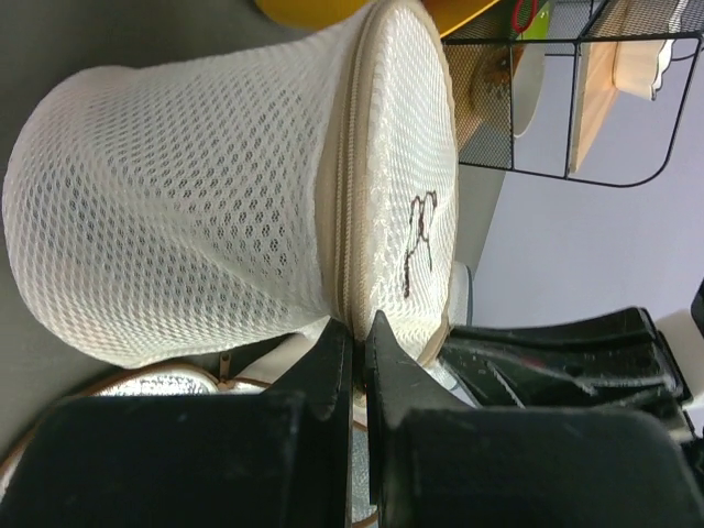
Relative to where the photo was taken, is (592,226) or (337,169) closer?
(337,169)

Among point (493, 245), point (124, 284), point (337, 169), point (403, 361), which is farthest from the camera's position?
point (493, 245)

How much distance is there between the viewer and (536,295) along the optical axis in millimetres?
828

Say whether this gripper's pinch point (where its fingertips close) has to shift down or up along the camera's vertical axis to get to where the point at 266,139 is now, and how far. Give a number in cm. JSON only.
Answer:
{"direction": "up", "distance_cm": 5.7}

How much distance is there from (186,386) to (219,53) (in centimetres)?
23.7

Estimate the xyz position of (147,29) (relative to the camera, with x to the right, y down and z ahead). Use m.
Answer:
(-0.119, -0.134, 0.241)

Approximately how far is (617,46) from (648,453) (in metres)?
0.581

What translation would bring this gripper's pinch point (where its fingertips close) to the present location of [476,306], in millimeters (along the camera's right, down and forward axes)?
(247, 67, 744)

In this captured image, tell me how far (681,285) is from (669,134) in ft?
0.826

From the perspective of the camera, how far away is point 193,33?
0.862 ft

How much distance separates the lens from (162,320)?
0.154 metres

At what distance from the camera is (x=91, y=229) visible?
0.146 meters

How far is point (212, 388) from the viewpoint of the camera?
341mm

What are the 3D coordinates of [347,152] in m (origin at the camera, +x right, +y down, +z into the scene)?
(-0.003, -0.030, 0.116)

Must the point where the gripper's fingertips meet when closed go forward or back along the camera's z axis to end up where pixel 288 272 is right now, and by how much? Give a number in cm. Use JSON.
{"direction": "back", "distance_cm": 2.1}

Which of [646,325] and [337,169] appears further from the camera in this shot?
[646,325]

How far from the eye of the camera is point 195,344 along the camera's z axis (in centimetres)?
16.6

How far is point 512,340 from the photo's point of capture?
24.9 centimetres

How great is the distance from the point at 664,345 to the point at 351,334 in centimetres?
20.8

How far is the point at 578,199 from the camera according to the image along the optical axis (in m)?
0.786

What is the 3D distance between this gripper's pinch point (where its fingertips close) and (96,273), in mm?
94

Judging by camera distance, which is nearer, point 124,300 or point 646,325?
point 124,300

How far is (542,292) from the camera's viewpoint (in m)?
0.820

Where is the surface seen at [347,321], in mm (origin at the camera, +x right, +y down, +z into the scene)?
(-3, 16, 124)

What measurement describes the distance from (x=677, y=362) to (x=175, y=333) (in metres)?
0.254

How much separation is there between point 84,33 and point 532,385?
30.8 cm

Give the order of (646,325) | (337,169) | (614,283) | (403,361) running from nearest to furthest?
(403,361) → (337,169) → (646,325) → (614,283)
